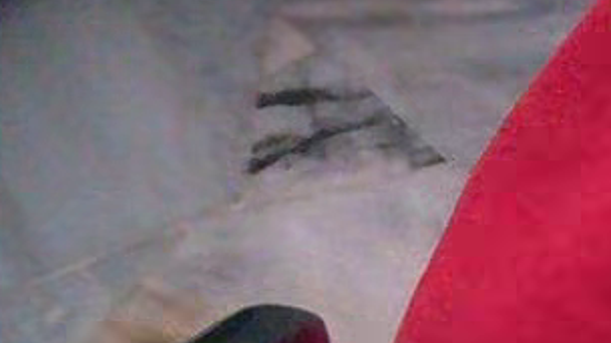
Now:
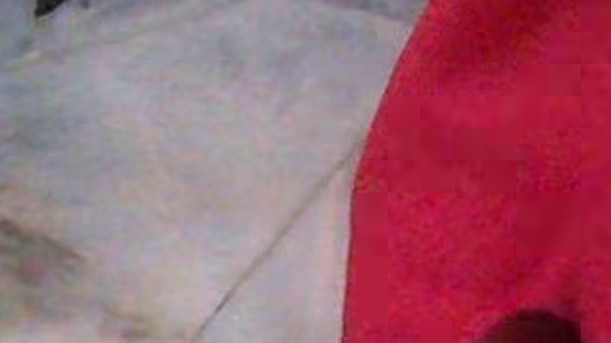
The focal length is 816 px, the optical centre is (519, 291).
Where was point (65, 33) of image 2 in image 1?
[267, 188]
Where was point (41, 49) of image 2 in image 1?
[246, 200]
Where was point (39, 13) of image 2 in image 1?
[250, 171]
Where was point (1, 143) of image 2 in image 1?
[201, 275]
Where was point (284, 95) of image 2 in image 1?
hidden
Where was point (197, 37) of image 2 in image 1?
[374, 200]
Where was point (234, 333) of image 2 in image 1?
out of view
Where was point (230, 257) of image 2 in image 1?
out of view
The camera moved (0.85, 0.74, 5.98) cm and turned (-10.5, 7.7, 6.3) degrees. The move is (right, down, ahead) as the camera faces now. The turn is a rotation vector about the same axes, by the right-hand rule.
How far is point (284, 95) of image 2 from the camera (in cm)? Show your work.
In image 1: hidden, so can't triangulate
Estimated depth ≈ 69.9 cm
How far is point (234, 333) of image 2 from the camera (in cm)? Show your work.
In image 1: out of view, so can't triangulate
Estimated depth ≈ 66.2 cm
